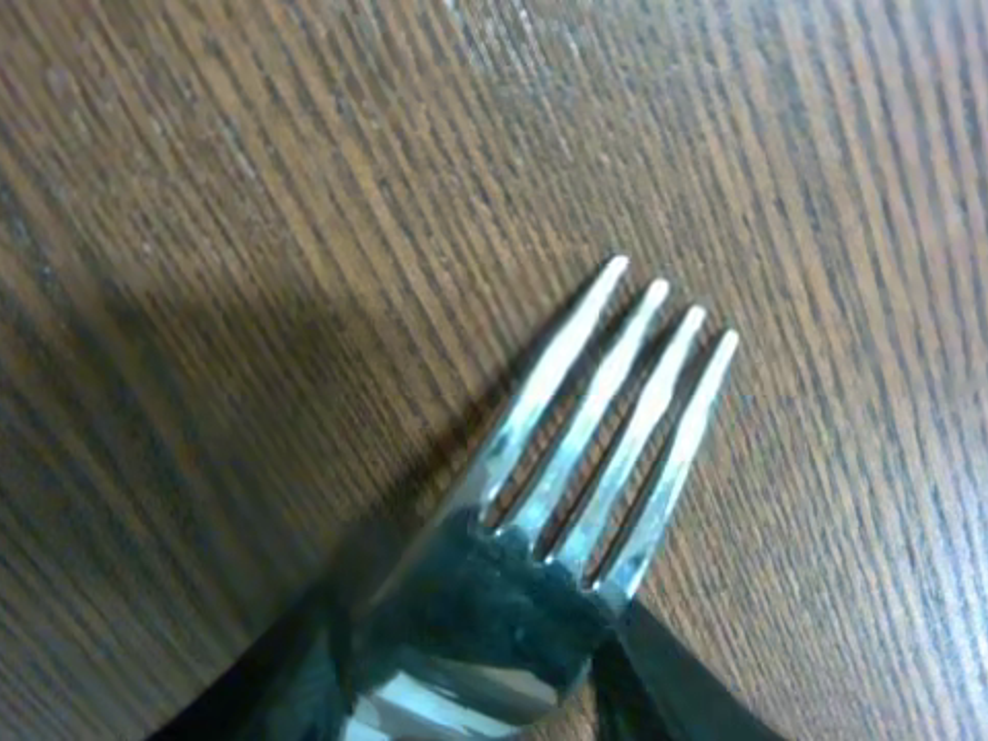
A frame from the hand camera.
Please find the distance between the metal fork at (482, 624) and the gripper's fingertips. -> Distance is 1.5 cm.
